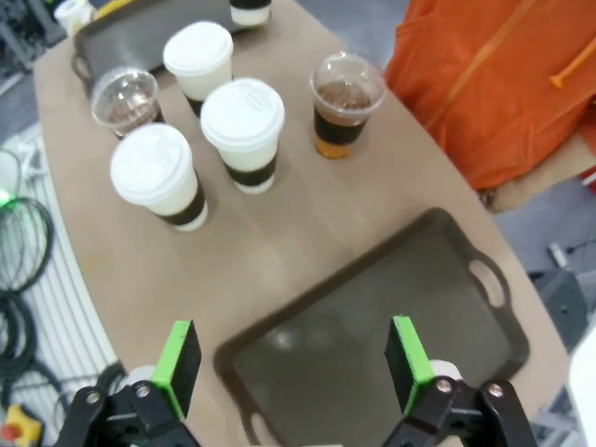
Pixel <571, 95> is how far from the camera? About 32 cm
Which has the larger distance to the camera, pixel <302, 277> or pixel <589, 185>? Pixel <589, 185>
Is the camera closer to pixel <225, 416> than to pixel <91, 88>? Yes
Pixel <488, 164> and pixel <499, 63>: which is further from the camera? Pixel <488, 164>
